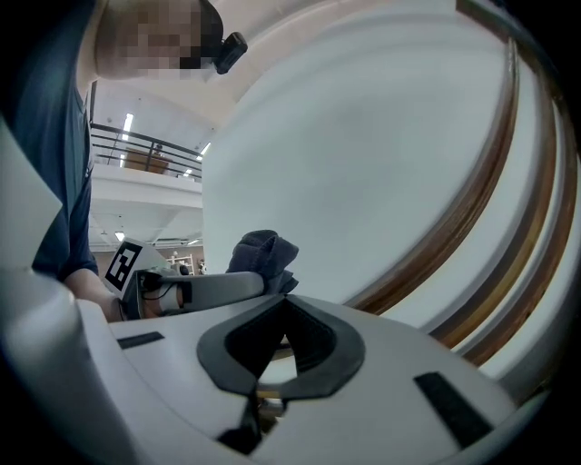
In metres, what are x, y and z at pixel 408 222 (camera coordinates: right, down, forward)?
(0.277, -0.018, 0.265)

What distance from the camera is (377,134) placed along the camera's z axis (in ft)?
0.95

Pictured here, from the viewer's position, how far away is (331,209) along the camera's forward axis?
36.0 cm

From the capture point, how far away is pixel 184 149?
223.7 cm

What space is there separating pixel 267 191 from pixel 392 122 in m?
0.44

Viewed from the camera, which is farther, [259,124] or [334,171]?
[259,124]

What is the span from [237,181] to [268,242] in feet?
1.65

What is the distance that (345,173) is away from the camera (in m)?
0.34

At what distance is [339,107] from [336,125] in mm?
75

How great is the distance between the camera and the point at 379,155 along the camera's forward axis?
11.55 inches

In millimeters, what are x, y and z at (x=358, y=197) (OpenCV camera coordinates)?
(173, -85, 325)

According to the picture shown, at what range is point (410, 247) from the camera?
10.10 inches

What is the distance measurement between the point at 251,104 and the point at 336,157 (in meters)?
0.56

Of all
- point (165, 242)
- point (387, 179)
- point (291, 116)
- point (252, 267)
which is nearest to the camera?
point (252, 267)

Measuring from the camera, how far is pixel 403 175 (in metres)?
0.27

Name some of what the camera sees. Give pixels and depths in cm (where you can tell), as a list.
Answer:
- handrail (482, 209)
- cloth (260, 257): 14.4 cm

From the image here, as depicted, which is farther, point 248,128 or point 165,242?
point 165,242

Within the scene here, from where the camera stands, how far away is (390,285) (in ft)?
0.76
